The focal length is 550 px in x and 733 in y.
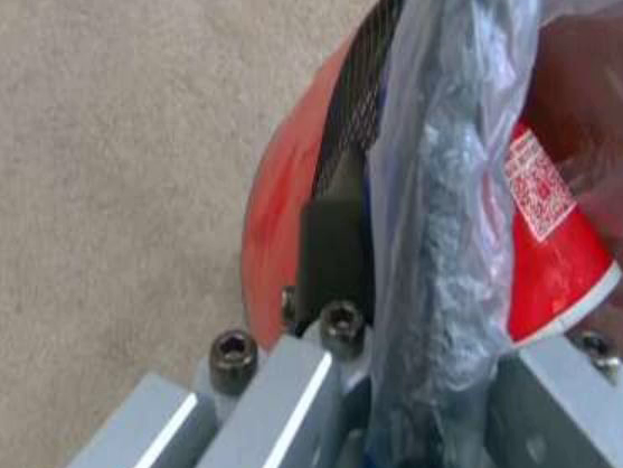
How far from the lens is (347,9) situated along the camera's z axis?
481 millimetres

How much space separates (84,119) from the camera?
390 millimetres

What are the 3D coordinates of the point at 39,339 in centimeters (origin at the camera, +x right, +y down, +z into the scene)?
(-17.6, 5.1, 36.1)

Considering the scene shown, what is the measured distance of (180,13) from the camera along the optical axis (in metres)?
0.426

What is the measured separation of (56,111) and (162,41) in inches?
3.41

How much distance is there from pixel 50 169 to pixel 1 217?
0.038m

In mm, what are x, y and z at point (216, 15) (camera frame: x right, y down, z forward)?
(-76, -133, 436)

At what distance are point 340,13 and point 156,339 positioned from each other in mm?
258

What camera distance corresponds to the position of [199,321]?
1.302 feet

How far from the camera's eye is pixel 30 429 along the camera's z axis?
35.2 centimetres

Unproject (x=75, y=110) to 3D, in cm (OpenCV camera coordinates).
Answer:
(-16.8, -6.6, 38.8)

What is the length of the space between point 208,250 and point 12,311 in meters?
0.130

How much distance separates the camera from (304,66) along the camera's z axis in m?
0.458

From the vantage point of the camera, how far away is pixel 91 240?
38.0 cm

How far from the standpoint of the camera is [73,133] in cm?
38.6

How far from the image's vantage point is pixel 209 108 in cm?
42.3

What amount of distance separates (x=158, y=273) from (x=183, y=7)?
0.524ft

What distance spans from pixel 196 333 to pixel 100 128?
0.130m
